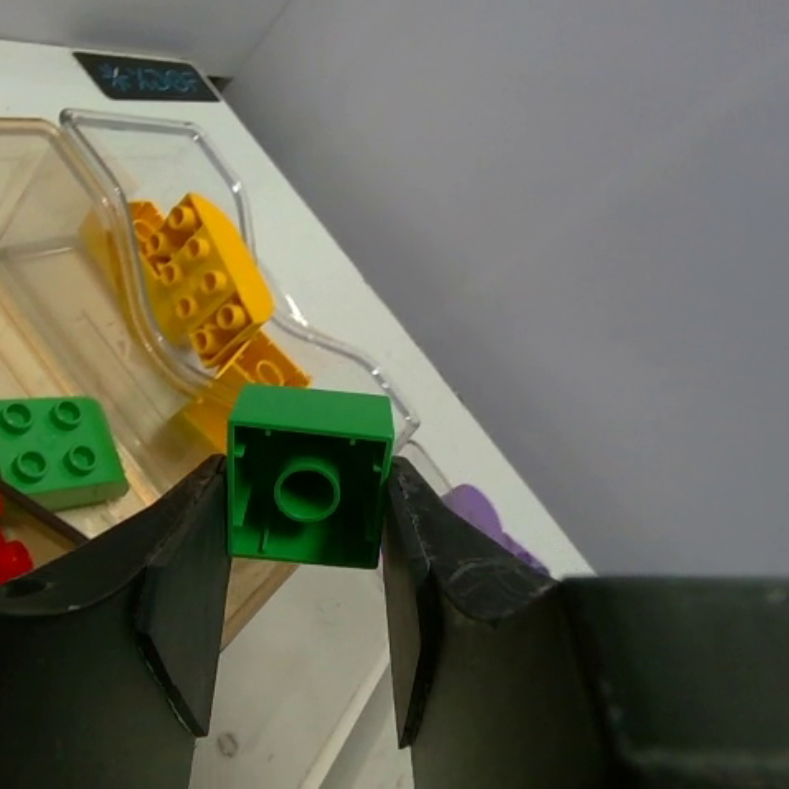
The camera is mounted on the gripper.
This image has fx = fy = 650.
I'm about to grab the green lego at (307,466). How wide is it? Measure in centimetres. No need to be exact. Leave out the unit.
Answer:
3
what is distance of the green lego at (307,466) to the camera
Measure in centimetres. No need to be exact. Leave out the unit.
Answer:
13
